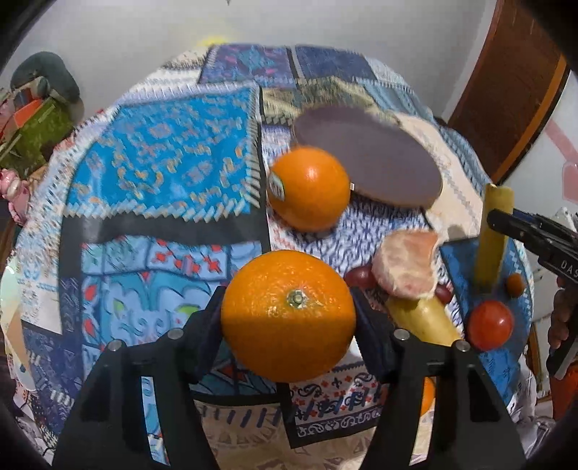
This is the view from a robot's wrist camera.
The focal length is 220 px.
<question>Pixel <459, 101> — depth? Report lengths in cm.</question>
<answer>134.8 cm</answer>
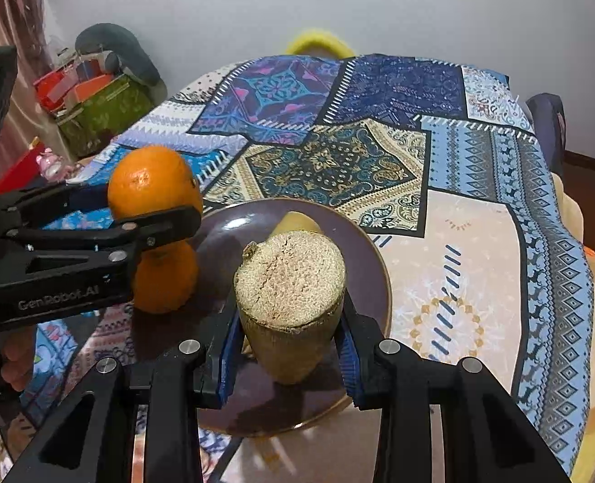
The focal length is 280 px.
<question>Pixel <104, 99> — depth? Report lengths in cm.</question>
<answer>103.9 cm</answer>
